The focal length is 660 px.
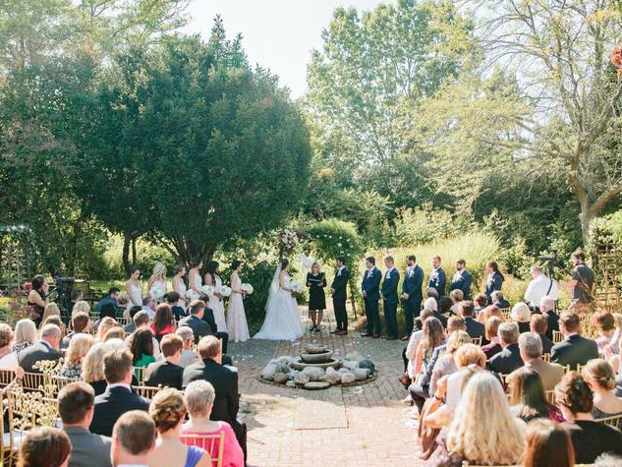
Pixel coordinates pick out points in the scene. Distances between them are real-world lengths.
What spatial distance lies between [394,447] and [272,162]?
10.9m

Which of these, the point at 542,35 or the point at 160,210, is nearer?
the point at 160,210

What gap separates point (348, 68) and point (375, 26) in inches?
143

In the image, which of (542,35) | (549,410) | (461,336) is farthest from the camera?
(542,35)

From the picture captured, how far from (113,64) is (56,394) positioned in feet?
54.3

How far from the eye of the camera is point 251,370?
43.1ft

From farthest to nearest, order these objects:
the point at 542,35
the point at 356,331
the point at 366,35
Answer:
the point at 366,35 > the point at 542,35 > the point at 356,331

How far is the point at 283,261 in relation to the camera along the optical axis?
17.3m

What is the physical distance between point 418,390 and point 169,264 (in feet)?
55.2

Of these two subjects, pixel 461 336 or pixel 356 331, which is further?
pixel 356 331

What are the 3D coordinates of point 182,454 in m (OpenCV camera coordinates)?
(-0.83, 1.43, 4.31)

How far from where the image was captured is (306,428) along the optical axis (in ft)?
29.9

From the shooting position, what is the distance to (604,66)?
22036 millimetres

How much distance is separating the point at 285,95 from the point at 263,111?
119cm

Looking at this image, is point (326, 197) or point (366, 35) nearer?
point (326, 197)

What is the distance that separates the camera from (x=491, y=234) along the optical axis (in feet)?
83.0

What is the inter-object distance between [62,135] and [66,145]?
25.1 inches

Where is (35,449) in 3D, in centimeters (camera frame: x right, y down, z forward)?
(-137, 107, 330)

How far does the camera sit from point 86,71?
20.5 m

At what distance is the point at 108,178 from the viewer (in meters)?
18.2

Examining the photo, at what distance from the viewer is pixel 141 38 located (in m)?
29.5

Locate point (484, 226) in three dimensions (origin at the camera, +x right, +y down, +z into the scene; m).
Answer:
(7.37, -0.30, 28.04)

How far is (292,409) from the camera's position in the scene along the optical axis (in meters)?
10.1
